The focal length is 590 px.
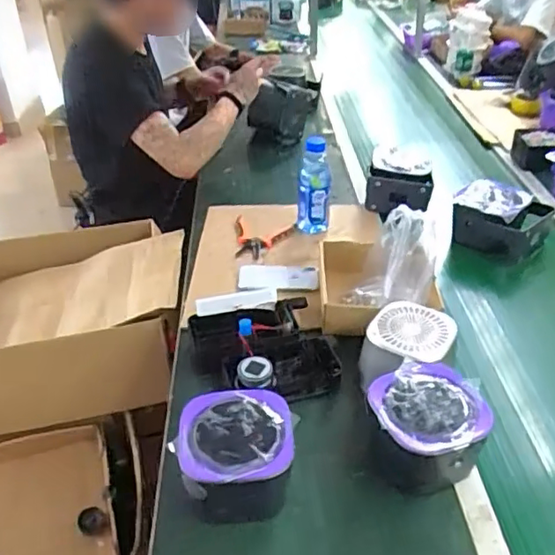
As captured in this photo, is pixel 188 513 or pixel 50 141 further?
pixel 50 141

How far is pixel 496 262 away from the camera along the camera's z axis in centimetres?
126.5

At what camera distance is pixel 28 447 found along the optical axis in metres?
1.20

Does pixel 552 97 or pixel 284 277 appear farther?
pixel 552 97

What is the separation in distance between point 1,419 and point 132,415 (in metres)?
0.25

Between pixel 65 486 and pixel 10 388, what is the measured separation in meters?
0.22

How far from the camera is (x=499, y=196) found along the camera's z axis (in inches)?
50.04

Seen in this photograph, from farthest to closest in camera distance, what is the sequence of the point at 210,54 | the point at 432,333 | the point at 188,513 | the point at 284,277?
1. the point at 210,54
2. the point at 284,277
3. the point at 432,333
4. the point at 188,513

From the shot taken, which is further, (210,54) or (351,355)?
(210,54)

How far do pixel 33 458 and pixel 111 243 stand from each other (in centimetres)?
50.5

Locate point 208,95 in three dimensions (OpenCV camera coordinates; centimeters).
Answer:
(-21.5, -56.5, 183.3)

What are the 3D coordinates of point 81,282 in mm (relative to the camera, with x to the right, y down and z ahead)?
(-460, 11, 1385)

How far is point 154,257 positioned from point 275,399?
0.66 meters

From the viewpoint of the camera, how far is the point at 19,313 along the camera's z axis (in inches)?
53.95

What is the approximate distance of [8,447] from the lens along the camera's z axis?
46.53 inches

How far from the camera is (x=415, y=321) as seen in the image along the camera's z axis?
92.4cm

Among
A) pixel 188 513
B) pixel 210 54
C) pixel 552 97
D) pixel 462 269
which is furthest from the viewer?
pixel 210 54

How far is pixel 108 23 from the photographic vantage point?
1.46m

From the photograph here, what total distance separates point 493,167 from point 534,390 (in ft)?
2.29

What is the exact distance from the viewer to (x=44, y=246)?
1405 mm

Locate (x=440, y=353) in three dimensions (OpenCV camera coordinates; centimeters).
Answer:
(24.2, 11.3, 87.7)

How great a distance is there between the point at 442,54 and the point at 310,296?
178.5 centimetres

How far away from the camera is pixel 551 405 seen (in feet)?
4.25
